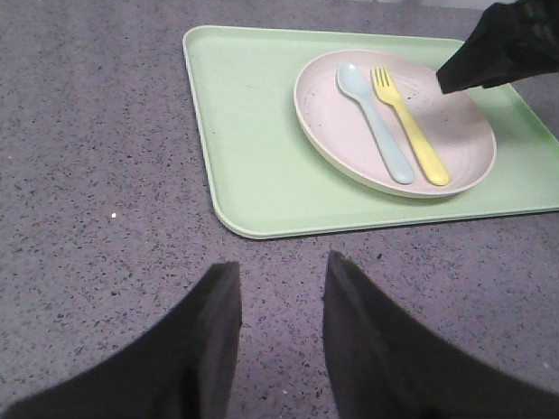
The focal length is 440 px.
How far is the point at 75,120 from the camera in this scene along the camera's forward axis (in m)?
0.37

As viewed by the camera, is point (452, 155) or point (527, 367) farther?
point (452, 155)

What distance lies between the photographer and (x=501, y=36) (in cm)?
31.0

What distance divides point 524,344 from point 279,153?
9.44 inches

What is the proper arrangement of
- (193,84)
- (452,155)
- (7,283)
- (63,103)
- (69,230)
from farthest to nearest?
(452,155), (193,84), (63,103), (69,230), (7,283)

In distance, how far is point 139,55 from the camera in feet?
1.42

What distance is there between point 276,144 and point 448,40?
31.5 cm

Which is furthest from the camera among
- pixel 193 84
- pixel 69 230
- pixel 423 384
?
pixel 193 84

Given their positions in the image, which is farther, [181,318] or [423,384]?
[181,318]

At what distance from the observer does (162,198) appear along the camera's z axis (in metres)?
0.34

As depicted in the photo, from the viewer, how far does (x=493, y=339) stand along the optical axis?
327 millimetres

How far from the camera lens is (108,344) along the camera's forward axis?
10.60 inches

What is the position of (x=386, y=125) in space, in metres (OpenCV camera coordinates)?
(0.106, -0.083, 0.436)

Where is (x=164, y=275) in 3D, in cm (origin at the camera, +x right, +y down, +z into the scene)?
(-7.7, 4.4, 30.2)

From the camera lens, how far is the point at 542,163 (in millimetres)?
460

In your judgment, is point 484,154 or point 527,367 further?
point 484,154

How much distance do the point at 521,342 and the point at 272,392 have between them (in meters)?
0.19

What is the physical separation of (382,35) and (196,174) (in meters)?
0.32

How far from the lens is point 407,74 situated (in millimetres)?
481

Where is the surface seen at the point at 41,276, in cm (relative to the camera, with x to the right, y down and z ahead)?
(-14.9, 4.2, 28.5)

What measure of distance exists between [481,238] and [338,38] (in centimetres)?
28.4

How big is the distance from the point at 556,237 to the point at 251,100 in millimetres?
307

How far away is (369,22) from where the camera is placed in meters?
0.58
